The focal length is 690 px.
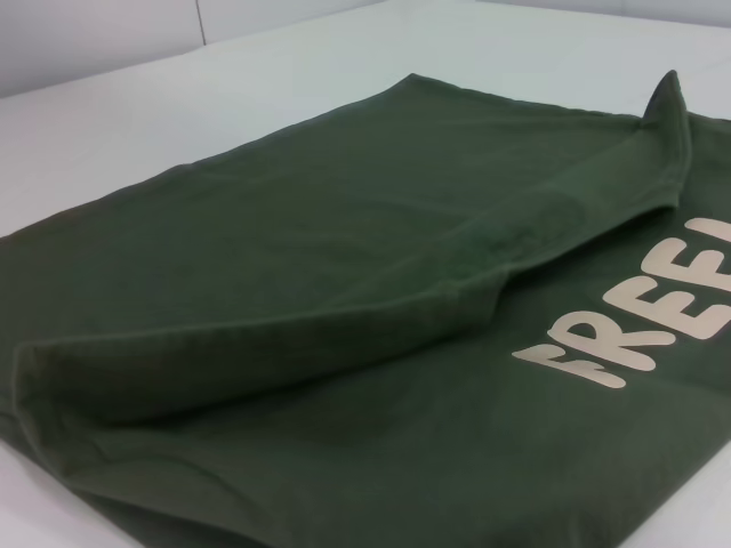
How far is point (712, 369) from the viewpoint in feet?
0.969

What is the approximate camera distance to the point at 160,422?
29.4 centimetres

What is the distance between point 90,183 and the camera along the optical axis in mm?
541

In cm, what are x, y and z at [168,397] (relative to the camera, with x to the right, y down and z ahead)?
(-7.8, 4.9, 28.8)

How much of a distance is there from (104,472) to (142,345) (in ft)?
0.163

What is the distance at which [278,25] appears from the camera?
0.994 meters

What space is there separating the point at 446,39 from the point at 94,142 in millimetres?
452

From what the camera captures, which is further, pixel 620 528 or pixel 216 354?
pixel 216 354

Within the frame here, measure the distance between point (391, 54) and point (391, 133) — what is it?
10.79 inches

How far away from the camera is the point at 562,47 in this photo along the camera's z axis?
0.789m

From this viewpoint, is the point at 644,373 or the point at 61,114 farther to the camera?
the point at 61,114

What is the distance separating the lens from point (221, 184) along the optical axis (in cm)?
51.8

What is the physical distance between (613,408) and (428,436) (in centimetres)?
7.5

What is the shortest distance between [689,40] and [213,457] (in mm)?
733

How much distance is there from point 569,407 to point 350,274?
150mm

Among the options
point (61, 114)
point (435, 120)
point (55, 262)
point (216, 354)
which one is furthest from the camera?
point (61, 114)

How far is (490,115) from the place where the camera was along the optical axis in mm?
600

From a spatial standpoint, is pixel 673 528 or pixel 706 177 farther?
pixel 706 177

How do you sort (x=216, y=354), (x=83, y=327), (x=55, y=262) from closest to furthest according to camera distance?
(x=216, y=354), (x=83, y=327), (x=55, y=262)

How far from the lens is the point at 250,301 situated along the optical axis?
0.374 metres

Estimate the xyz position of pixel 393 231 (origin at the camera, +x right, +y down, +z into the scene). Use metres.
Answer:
(0.022, -0.029, 0.431)

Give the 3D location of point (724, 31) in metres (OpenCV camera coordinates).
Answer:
(0.416, -0.280, 0.794)

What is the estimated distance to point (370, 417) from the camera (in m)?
0.286
